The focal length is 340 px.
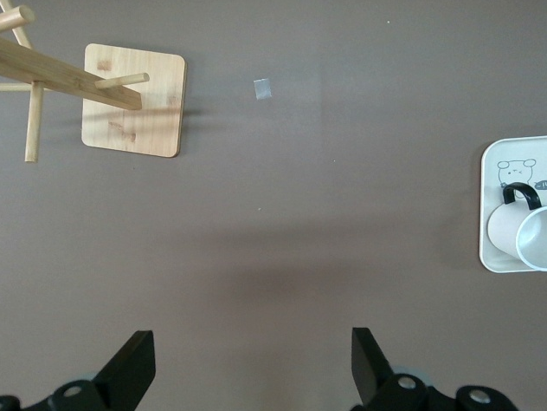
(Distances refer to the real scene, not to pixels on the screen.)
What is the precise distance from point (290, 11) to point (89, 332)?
2.141ft

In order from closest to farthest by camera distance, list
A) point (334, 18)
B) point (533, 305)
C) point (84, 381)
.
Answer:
point (84, 381)
point (334, 18)
point (533, 305)

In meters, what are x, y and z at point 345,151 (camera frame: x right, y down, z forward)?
(0.117, -0.087, 0.542)

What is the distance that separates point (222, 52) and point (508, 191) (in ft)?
1.632

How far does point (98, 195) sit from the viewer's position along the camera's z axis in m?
0.576

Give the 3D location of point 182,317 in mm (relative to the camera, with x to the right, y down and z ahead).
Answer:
(-164, 202, 599)

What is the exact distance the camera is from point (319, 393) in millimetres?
607

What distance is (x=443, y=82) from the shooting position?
518mm

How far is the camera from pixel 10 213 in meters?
0.589

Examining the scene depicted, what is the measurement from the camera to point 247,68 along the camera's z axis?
1.743ft

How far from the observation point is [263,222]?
0.566 meters

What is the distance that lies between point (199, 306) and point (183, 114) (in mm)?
332

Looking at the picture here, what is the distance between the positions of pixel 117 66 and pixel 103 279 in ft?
1.193

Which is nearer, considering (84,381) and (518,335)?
(84,381)

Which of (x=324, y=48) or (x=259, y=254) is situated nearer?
(x=324, y=48)

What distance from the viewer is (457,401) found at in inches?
3.86

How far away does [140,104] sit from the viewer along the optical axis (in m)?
0.541

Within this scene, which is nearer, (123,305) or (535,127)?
(535,127)

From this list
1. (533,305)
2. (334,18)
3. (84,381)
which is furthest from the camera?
(533,305)

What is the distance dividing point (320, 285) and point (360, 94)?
32.1cm

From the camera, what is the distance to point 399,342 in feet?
1.914

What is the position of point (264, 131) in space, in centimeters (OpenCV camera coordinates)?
(-1.5, -11.9, 54.4)

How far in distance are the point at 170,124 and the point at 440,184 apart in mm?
450
